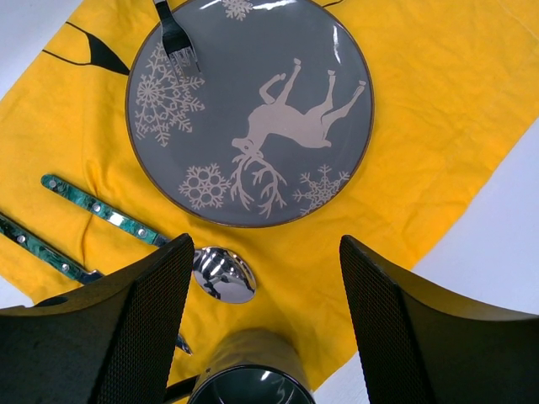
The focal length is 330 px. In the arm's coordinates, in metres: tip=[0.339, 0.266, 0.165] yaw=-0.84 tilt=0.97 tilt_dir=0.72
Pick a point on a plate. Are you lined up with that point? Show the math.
Plate: pixel (249, 143)
Going straight down, the gripper lands at: (264, 237)
Offset right in the image ≈ -0.013 m
Offset up in the image ≈ 0.083 m
Image right, in the arm's axes = (cos(yaw), sin(yaw)) = (cos(-0.84), sin(-0.84)) = (0.667, -0.745)
Image up, in the arm's axes = (-sin(yaw), cos(yaw)) = (0.745, 0.667)
Move = offset right * image right + offset up * image up = -0.013 * (0.667, -0.745) + 0.083 * (0.745, 0.667) = (0.053, 0.065) m
New position = tip + move = (0.339, 0.266) + (0.053, 0.065) = (0.392, 0.331) m
Distance to move = sqrt(0.053^2 + 0.065^2) = 0.084 m
Lined up (within 0.02 m)? 0.084 >= 0.02, so no
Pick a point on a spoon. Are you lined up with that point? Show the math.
Spoon: pixel (221, 273)
Going straight down, the gripper lands at: (264, 237)
Offset right in the image ≈ -0.035 m
Offset up in the image ≈ -0.030 m
Image right, in the arm's axes = (cos(yaw), sin(yaw)) = (cos(-0.84), sin(-0.84)) = (0.667, -0.745)
Image up, in the arm's axes = (-sin(yaw), cos(yaw)) = (0.745, 0.667)
Move = offset right * image right + offset up * image up = -0.035 * (0.667, -0.745) + (-0.030) * (0.745, 0.667) = (-0.046, 0.006) m
New position = tip + move = (0.339, 0.266) + (-0.046, 0.006) = (0.293, 0.272) m
Distance to move = sqrt((-0.046)^2 + 0.006^2) = 0.046 m
Lined up (within 0.02 m)? 0.046 >= 0.02, so no
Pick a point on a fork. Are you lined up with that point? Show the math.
Fork: pixel (177, 42)
Going straight down, the gripper lands at: (264, 237)
Offset right in the image ≈ -0.077 m
Offset up in the image ≈ 0.167 m
Image right, in the arm's axes = (cos(yaw), sin(yaw)) = (cos(-0.84), sin(-0.84)) = (0.667, -0.745)
Image up, in the arm's axes = (-sin(yaw), cos(yaw)) = (0.745, 0.667)
Move = offset right * image right + offset up * image up = -0.077 * (0.667, -0.745) + 0.167 * (0.745, 0.667) = (0.073, 0.169) m
New position = tip + move = (0.339, 0.266) + (0.073, 0.169) = (0.412, 0.435) m
Distance to move = sqrt(0.073^2 + 0.169^2) = 0.184 m
Lined up (within 0.02 m)? 0.184 >= 0.02, so no
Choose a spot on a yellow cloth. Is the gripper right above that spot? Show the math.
Yellow cloth: pixel (453, 65)
Going straight down, the gripper lands at: (264, 237)
Offset right in the image ≈ 0.175 m
Offset up in the image ≈ 0.161 m
Image right, in the arm's axes = (cos(yaw), sin(yaw)) = (cos(-0.84), sin(-0.84)) = (0.667, -0.745)
Image up, in the arm's axes = (-sin(yaw), cos(yaw)) = (0.745, 0.667)
Move = offset right * image right + offset up * image up = 0.175 * (0.667, -0.745) + 0.161 * (0.745, 0.667) = (0.237, -0.023) m
New position = tip + move = (0.339, 0.266) + (0.237, -0.023) = (0.576, 0.243) m
Distance to move = sqrt(0.237^2 + (-0.023)^2) = 0.238 m
Lined up (within 0.02 m)? 0.238 >= 0.02, so no
